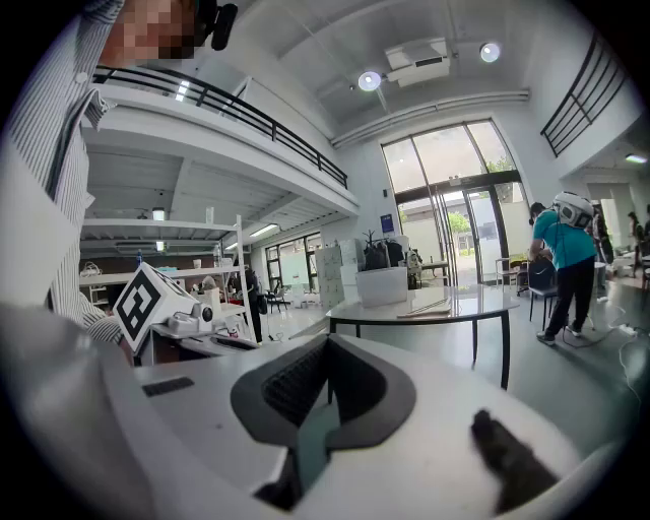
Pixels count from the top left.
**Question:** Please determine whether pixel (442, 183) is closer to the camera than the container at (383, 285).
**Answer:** Nope

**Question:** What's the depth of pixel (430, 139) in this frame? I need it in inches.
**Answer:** Around 125 in.

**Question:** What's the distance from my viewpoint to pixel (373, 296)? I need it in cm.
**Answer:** I'd say 101 cm.

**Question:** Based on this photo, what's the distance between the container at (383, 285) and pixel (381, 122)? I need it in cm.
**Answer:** Roughly 463 cm in a straight line.

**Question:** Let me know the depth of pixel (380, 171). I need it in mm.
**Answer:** 3769 mm.

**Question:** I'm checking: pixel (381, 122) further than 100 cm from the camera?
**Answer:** Yep

